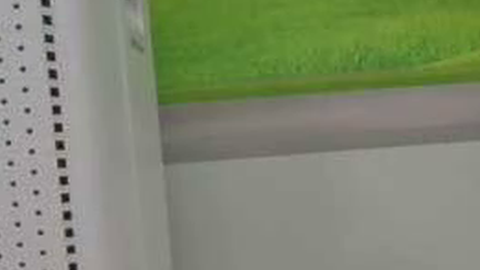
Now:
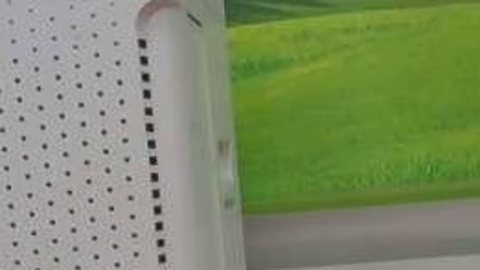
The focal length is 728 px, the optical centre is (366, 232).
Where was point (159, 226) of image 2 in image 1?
[47, 21]
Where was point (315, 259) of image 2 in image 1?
[240, 151]
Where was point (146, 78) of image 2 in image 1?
out of view
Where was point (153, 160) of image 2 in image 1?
out of view
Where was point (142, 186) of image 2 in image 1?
out of view
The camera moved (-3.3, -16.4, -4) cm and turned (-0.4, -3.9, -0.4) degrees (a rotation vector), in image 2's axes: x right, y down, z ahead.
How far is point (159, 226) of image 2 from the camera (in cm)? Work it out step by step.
Same point in image 1: (47, 21)
Lens distortion: small
Without the rotation = (47, 21) rotated by (0.4, 3.9, 0.4) degrees = (105, 19)
Parallax in y = 19 - 226 = -207 px
Pixels from centre = 19 - 232 = -213 px
Depth = (focal length * move down - pixels from centre * move ahead) / parallax = (728 * (-16.4) - (-213) * (-4)) / (-207) = (-11939.2 - 852) / (-207) = -12791.2 / (-207) = 61.8 cm
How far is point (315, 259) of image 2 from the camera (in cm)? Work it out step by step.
Same point in image 1: (240, 151)
Lens distortion: small
Without the rotation = (240, 151) rotated by (0.4, 3.9, 0.4) degrees = (291, 146)
Parallax in y = 146 - 259 = -113 px
Pixels from centre = 146 - 232 = -86 px
Depth = (focal length * move down - pixels from centre * move ahead) / parallax = (728 * (-16.4) - (-86) * (-4)) / (-113) = (-11939.2 - 344) / (-113) = -12283.2 / (-113) = 108.7 cm
